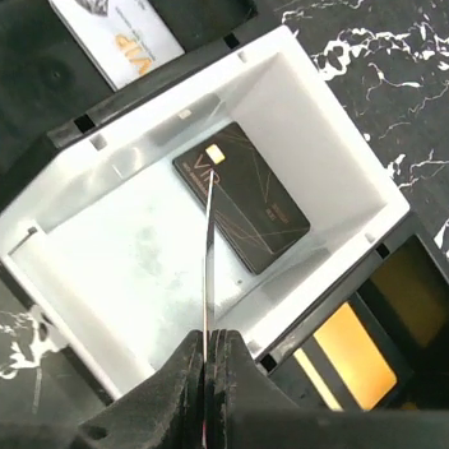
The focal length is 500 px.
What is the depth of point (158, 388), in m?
0.10
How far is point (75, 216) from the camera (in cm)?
27.6
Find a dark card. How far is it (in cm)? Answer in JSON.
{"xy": [257, 216], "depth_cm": 31.8}
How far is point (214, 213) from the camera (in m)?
0.31
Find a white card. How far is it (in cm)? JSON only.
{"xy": [110, 15], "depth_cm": 30.0}
